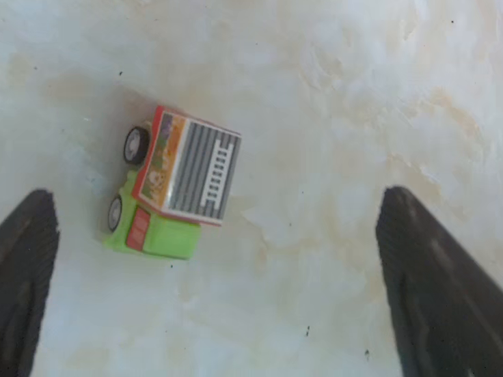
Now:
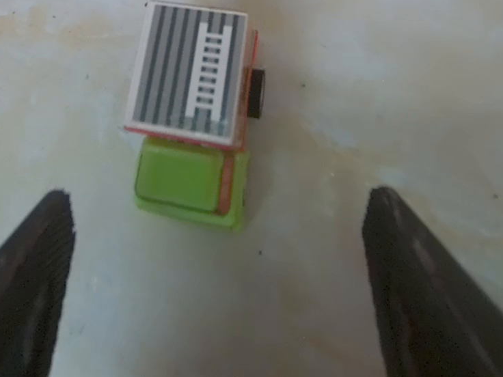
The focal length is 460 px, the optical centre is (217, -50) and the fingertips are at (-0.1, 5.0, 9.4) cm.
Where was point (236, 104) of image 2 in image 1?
[228, 198]
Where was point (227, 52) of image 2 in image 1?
[228, 162]
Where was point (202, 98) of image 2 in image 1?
[211, 193]
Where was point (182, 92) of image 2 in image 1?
[200, 188]
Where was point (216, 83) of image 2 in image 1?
[220, 183]
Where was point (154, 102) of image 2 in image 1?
[183, 193]
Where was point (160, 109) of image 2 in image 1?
[186, 199]
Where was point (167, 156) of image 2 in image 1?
[169, 225]
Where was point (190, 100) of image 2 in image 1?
[204, 193]
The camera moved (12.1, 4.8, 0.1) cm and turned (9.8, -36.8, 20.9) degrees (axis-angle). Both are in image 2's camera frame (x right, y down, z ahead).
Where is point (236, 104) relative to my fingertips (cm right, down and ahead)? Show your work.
Same point in image 1: (228, 198)
Lens distortion: small
Corrected for the turn = (228, 198) rotated by (-9.8, 36.8, -20.9) degrees = (784, 337)
Parallax in x = 784 - 236 = 548 px
Pixels from centre = 784 - 217 = 567 px
Depth = (focal length * move right - pixels from centre * move ahead) / parallax = (460 * 12.1 - 567 * 0.1) / 548 = (5566 - 56.7) / 548 = 5509.3 / 548 = 10.1 cm
Right of the camera ~ 0.4 cm
Down from the camera ~ 3.2 cm
From the fingertips = (right, down, depth) - fingertips = (0.4, 3.2, 10.1) - (-0.1, 5.0, 9.4) = (0.5, -1.8, 0.7) cm
Is that point where the fingertips would close? maybe
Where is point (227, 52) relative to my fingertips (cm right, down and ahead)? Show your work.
Same point in image 1: (228, 162)
Lens distortion: small
Corrected for the turn = (228, 162) rotated by (-9.8, 36.8, -20.9) degrees = (751, 274)
Parallax in x = 751 - 227 = 524 px
Pixels from centre = 751 - 217 = 534 px
Depth = (focal length * move right - pixels from centre * move ahead) / parallax = (460 * 12.1 - 534 * 0.1) / 524 = (5566 - 53.4) / 524 = 5512.6 / 524 = 10.5 cm
Right of the camera = (x - centre x) * depth / focal length = (227 - 217) * 10.5 / 460 = 0.2 cm
Down from the camera = (y - centre y) * depth / focal length = (52 - (-50)) * 10.5 / 460 = 2.3 cm
From the fingertips = (right, down, depth) - fingertips = (0.2, 2.3, 10.5) - (-0.1, 5.0, 9.4) = (0.3, -2.7, 1.1) cm
Is that point where the fingertips would close? no
